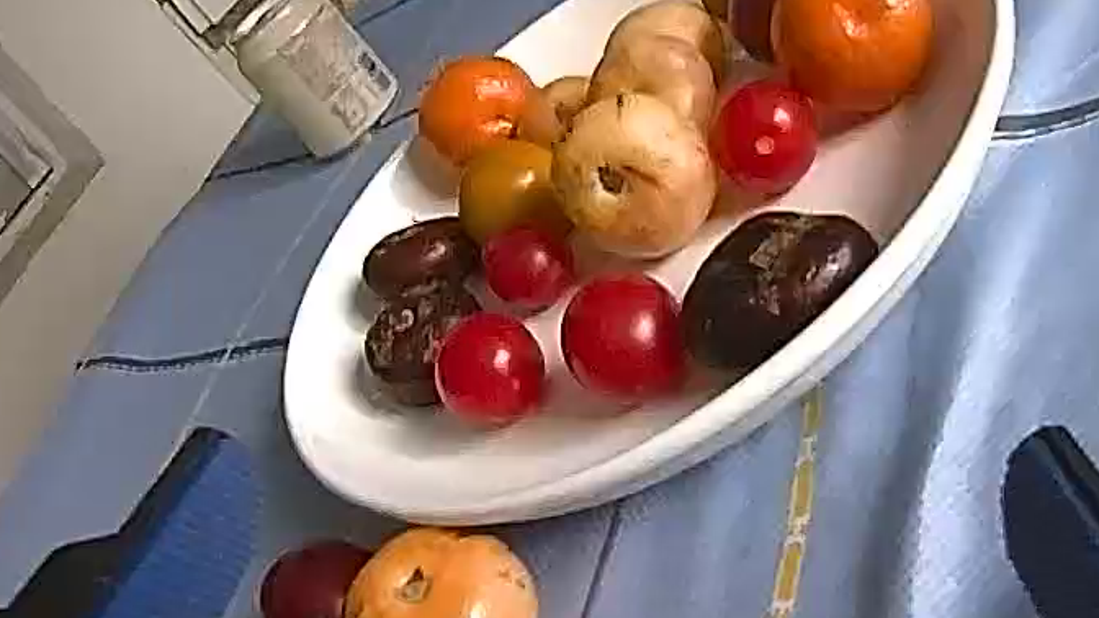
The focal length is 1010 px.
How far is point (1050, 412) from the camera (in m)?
0.189
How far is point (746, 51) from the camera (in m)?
0.353
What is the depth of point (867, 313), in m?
0.195
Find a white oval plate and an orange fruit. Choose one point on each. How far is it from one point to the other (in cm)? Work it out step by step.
White oval plate: pixel (901, 167), depth ≈ 25.9 cm
Orange fruit: pixel (856, 12), depth ≈ 26.3 cm
Offset in the image plane ≈ 4.3 cm
Depth offset = 26.3 − 25.9 = 0.4 cm
Straight-line distance = √(offset in the image plane² + depth offset²) = √(4.3² + 0.4²) = 4.3 cm
